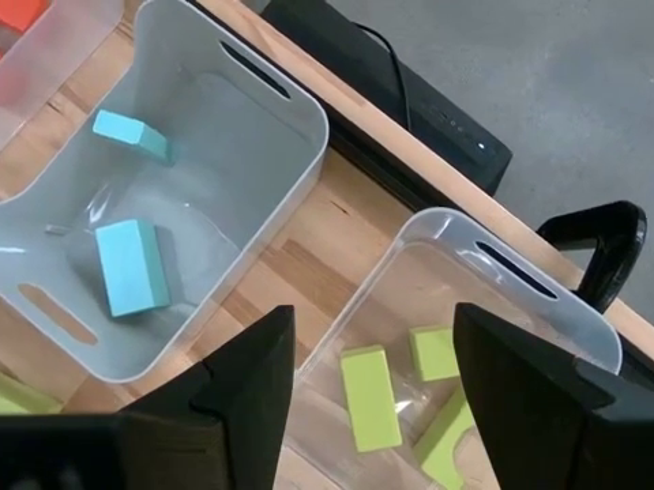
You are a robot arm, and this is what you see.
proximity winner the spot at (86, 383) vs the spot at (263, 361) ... the spot at (263, 361)
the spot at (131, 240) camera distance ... 12 in
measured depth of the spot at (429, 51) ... 49 in
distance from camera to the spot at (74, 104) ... 13 in
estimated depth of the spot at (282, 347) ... 3 in
